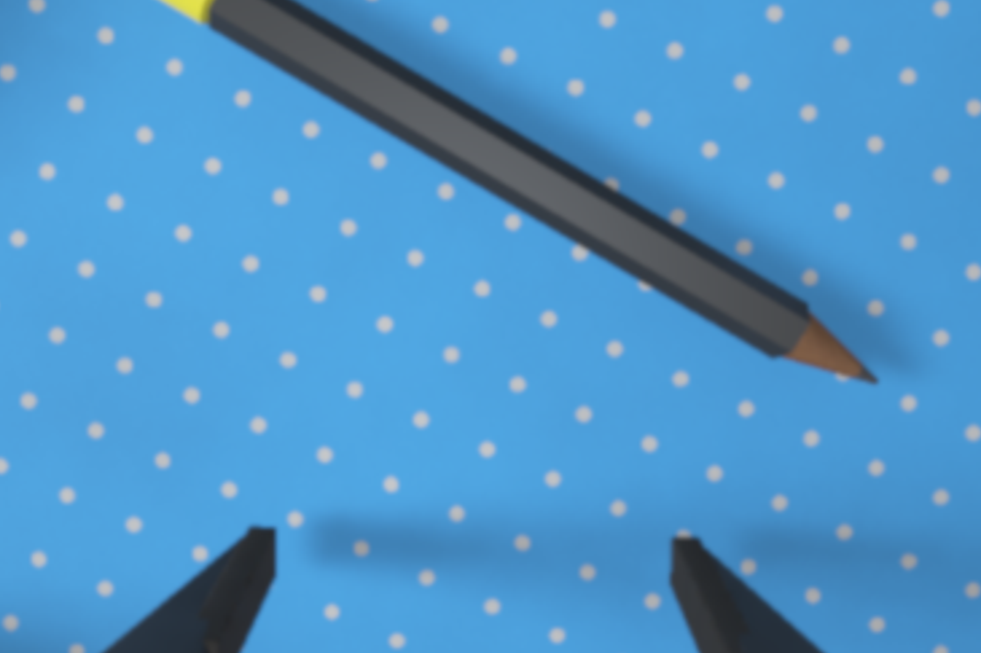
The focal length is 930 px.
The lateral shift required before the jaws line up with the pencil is two millimetres right.
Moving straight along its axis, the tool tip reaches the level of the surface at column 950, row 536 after nine millimetres.
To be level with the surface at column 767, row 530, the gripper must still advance eight millimetres.
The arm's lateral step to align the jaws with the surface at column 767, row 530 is fifty-one millimetres right.
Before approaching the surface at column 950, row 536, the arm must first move eighty-three millimetres right and zero millimetres up.
